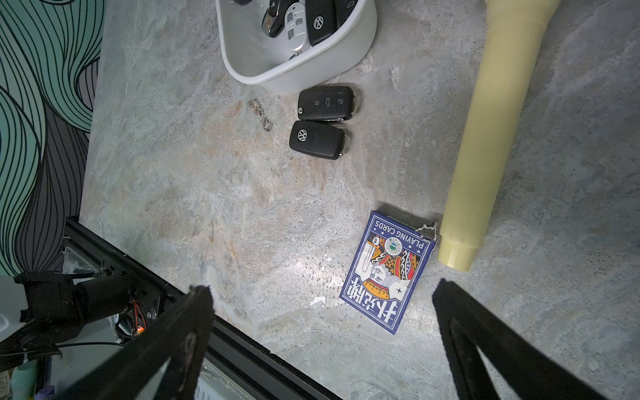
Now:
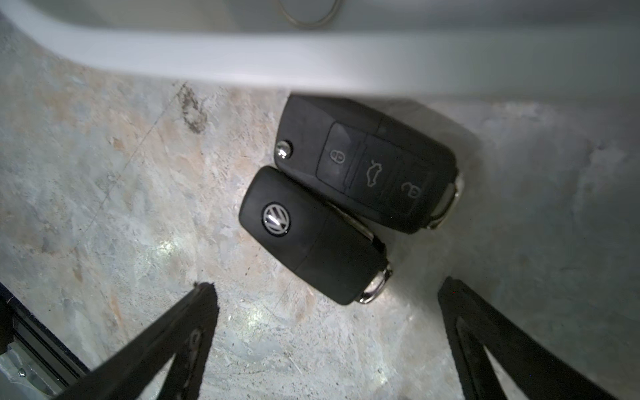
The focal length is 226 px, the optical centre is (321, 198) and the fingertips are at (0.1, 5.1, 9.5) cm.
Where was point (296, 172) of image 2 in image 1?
[306, 117]
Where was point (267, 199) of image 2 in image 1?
[298, 129]
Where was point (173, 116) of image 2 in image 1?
[259, 129]
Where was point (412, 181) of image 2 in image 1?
[339, 98]
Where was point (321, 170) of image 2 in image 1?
[313, 111]
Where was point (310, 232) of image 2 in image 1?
[314, 134]
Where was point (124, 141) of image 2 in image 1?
[239, 151]
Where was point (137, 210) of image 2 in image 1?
[245, 179]
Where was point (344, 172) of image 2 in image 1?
[319, 106]
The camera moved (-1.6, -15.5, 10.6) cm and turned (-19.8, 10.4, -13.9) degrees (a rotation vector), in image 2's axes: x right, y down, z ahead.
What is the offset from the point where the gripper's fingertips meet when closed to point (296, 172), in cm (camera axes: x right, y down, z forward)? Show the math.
Same point in image 1: (306, 117)
Lens distortion: small
Corrected for the turn = (306, 117) rotated by (19.8, -10.4, 13.9) degrees = (292, 1)
Disparity in y = 1 - 172 = -171 px
Pixels from centre = 1 - 198 = -197 px
Depth = (focal length * move down - pixels from centre * move ahead) / disparity = (226 * (-15.5) - (-197) * 10.6) / (-171) = (-3503 - (-2088.2)) / (-171) = -1414.8 / (-171) = 8.3 cm
Right of the camera = (x - centre x) * depth / focal length = (296 - 321) * 8.3 / 226 = -0.9 cm
Down from the camera = (y - centre y) * depth / focal length = (172 - 198) * 8.3 / 226 = -1.0 cm
Offset = (right, down, depth) - fingertips = (-0.9, -1.0, 8.3) - (0.1, 5.1, 9.5) = (-1.0, -6.1, -1.2) cm
Would closing now pinch that exact spot? no
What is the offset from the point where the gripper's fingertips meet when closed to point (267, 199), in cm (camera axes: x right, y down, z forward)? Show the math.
Same point in image 1: (298, 129)
Lens distortion: small
Corrected for the turn = (298, 129) rotated by (19.8, -10.4, 13.9) degrees = (279, 15)
Disparity in y = 15 - 199 = -184 px
Pixels from centre = 15 - 198 = -183 px
Depth = (focal length * move down - pixels from centre * move ahead) / disparity = (226 * (-15.5) - (-183) * 10.6) / (-184) = (-3503 - (-1939.8)) / (-184) = -1563.2 / (-184) = 8.5 cm
Right of the camera = (x - centre x) * depth / focal length = (267 - 321) * 8.5 / 226 = -2.0 cm
Down from the camera = (y - centre y) * depth / focal length = (199 - 198) * 8.5 / 226 = 0.0 cm
Offset = (right, down, depth) - fingertips = (-2.0, 0.0, 8.5) - (0.1, 5.1, 9.5) = (-2.1, -5.1, -1.0) cm
Would closing now pinch that exact spot? no
